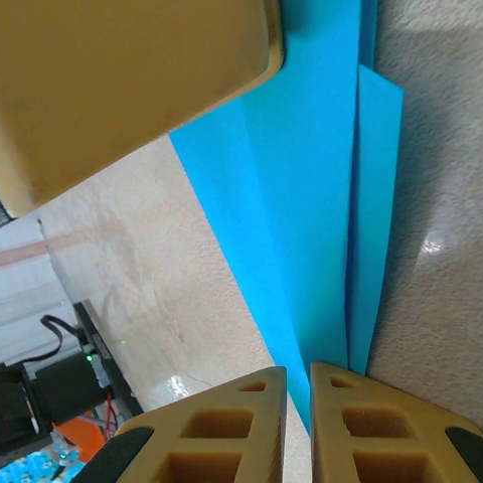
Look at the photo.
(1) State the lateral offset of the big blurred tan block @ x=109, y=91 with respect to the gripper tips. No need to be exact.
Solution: Left by 2 cm.
